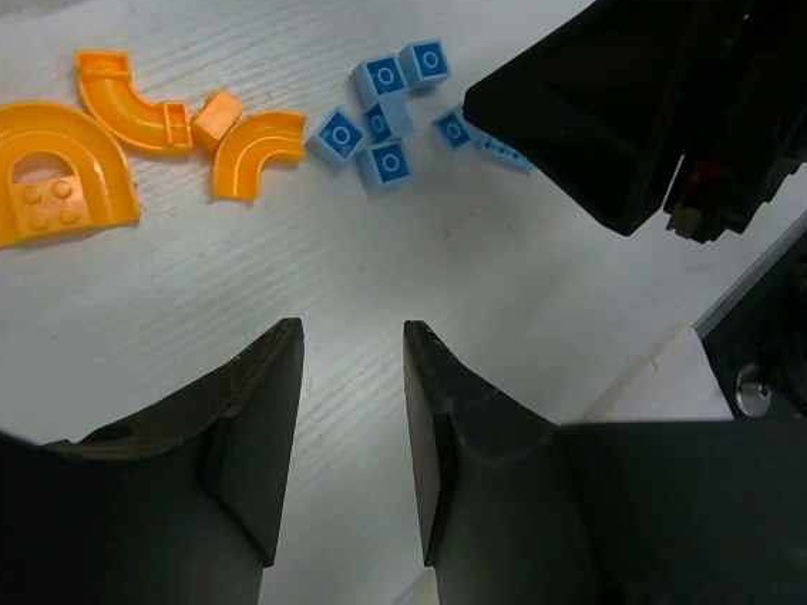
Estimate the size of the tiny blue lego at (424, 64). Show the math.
True size ≈ 1.9 cm
Edges: (417, 43), (432, 86)
Size in the image = √((432 - 417)² + (86 - 43)²) = 46 px
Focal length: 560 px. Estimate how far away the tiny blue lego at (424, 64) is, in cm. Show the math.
Distance from the camera = focal length × true size / size in the image = 560 × 1.9 / 46 = 23.1 cm
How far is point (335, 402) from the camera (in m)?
0.205
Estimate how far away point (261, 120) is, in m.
0.192
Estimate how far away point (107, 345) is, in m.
0.174
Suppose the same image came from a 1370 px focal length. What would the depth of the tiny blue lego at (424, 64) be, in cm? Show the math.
Distance from the camera = focal length × true size / size in the image = 1370 × 1.9 / 46 = 56.6 cm
